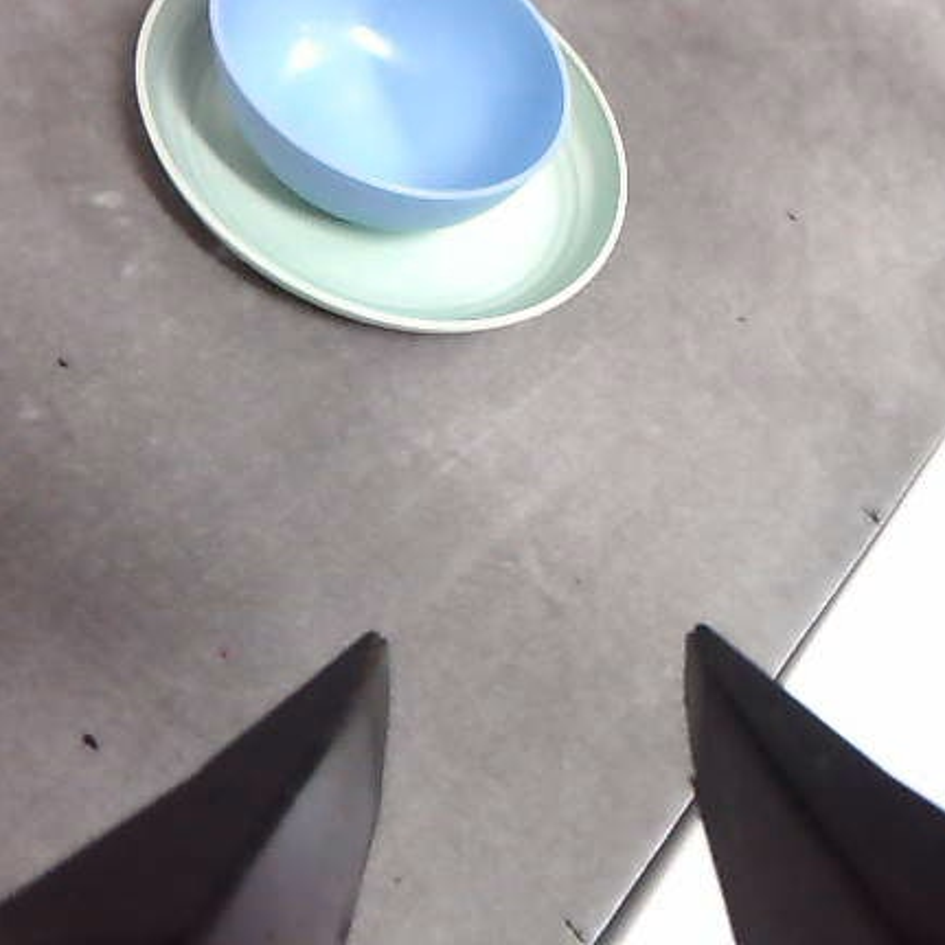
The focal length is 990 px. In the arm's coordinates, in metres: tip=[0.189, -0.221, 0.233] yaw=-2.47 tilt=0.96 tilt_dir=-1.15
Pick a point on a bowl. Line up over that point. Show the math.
Bowl: pixel (382, 58)
Where the gripper would land: (299, 883)
Error right in the image ≈ -0.010 m, after correcting for the viewing angle (in raw pixels, the point is right of the landing spot)
Error up in the image ≈ 0.322 m
Image right, in the arm's axes = (cos(yaw), sin(yaw)) = (cos(-2.47), sin(-2.47)) = (-0.783, -0.622)
Image up, in the arm's axes = (-sin(yaw), cos(yaw)) = (0.622, -0.783)
Move = error right × image right + error up × image up = -0.010 × (-0.783, -0.622) + 0.322 × (0.622, -0.783) = (0.208, -0.246) m
Goal = tip + move = (0.189, -0.221) + (0.208, -0.246) = (0.397, -0.467) m
Distance to move = √(0.208² + (-0.246)²) = 0.322 m
Lined up to begin with (within 0.02 m)? 0.322 ≥ 0.02, so no
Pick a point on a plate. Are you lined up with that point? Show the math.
Plate: pixel (483, 277)
Where the gripper would land: (299, 883)
Error right in the image ≈ 0.043 m
Error up in the image ≈ 0.228 m
Image right, in the arm's axes = (cos(yaw), sin(yaw)) = (cos(-2.47), sin(-2.47)) = (-0.783, -0.622)
Image up, in the arm's axes = (-sin(yaw), cos(yaw)) = (0.622, -0.783)
Move = error right × image right + error up × image up = 0.043 × (-0.783, -0.622) + 0.228 × (0.622, -0.783) = (0.108, -0.205) m
Goal = tip + move = (0.189, -0.221) + (0.108, -0.205) = (0.297, -0.426) m
Distance to move = √(0.108² + (-0.205)²) = 0.232 m
Lined up (within 0.02 m)? 0.232 ≥ 0.02, so no
